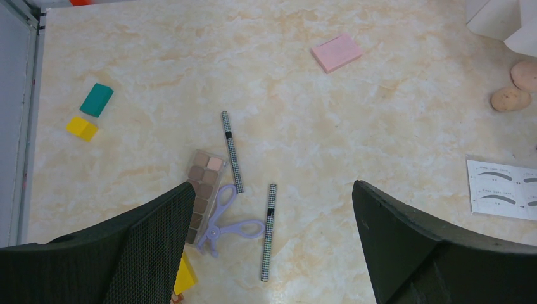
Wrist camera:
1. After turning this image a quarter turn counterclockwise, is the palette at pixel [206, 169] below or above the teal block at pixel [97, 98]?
Above.
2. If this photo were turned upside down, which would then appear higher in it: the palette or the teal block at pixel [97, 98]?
The palette.
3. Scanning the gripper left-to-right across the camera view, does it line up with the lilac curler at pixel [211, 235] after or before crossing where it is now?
Before.
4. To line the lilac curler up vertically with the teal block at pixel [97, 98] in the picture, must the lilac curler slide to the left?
Yes.
